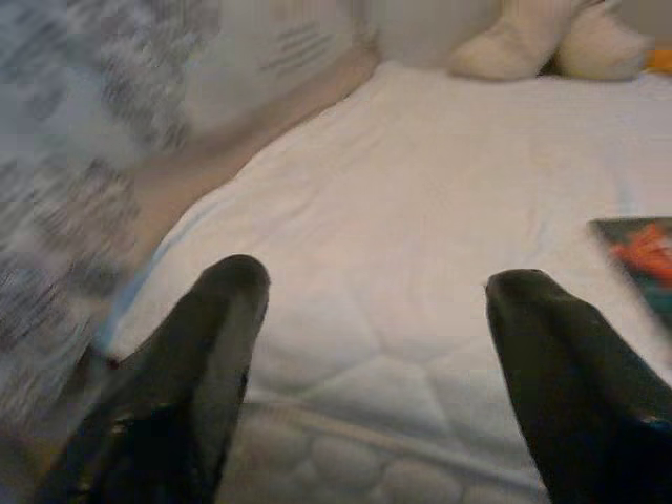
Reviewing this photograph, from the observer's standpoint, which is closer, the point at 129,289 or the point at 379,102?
the point at 129,289

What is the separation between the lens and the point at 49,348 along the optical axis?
338 mm

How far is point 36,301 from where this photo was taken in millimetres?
330

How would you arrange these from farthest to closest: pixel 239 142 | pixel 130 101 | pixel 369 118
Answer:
pixel 369 118 → pixel 239 142 → pixel 130 101

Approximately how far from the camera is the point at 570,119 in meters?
0.83

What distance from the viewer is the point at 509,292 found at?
0.306 ft

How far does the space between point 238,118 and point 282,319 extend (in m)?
0.39

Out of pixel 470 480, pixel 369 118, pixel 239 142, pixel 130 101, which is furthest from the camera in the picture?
pixel 369 118

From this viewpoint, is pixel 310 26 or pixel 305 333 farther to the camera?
pixel 310 26

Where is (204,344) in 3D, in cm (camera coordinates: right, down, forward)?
(-2.1, 1.4, 6.6)

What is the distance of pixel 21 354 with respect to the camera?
0.32 m

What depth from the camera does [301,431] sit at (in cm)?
37.5

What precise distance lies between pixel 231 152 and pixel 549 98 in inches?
27.53

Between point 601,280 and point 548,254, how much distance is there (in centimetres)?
5.6

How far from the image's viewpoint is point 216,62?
588 millimetres

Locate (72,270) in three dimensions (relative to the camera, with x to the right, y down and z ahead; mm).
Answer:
(-224, 14, 360)

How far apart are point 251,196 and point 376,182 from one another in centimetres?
17.3

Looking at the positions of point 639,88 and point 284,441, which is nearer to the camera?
point 284,441

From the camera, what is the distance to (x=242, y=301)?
0.09 meters

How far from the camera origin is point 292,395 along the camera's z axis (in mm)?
373

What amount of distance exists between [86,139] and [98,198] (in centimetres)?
5.6

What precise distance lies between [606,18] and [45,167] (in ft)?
4.02

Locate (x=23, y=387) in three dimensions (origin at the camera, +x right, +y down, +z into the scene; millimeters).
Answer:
(-240, 102, 325)
